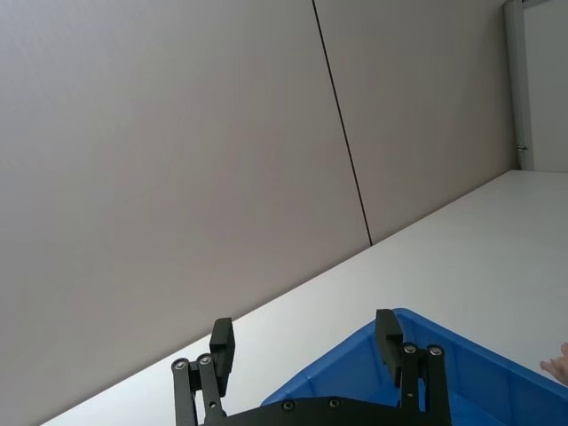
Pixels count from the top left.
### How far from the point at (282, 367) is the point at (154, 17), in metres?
0.458

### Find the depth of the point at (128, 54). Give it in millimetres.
427

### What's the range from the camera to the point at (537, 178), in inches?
27.6

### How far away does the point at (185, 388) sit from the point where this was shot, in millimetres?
139

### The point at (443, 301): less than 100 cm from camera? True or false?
true

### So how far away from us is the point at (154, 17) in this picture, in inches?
17.1

